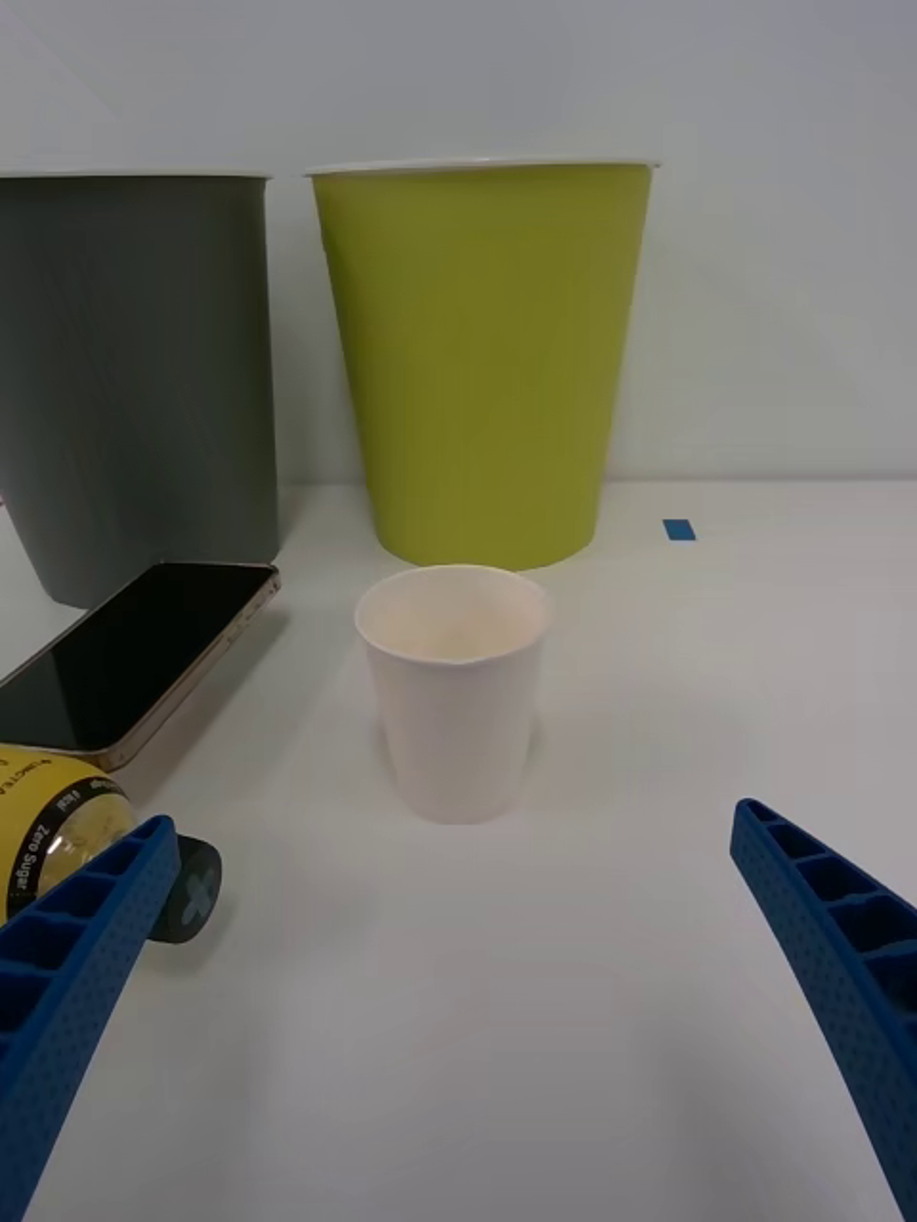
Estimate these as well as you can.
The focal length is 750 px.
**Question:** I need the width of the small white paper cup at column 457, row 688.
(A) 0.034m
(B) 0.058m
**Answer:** (B) 0.058m

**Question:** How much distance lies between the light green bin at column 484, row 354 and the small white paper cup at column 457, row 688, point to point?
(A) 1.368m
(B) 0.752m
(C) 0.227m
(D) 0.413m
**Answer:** (C) 0.227m

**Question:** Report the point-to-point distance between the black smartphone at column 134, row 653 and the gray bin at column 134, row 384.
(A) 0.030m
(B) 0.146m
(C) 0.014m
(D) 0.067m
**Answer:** (B) 0.146m

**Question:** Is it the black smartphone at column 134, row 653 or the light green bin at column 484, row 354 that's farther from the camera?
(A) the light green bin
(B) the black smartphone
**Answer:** (A) the light green bin

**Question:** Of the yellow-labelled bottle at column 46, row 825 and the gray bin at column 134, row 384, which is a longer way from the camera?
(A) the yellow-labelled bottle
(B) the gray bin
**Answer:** (B) the gray bin

